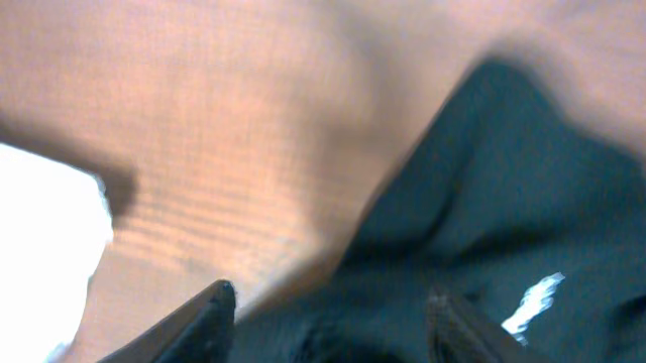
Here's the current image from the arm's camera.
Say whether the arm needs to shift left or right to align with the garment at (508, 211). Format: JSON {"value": "right"}
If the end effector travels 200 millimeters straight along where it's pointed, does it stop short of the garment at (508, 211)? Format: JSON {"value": false}
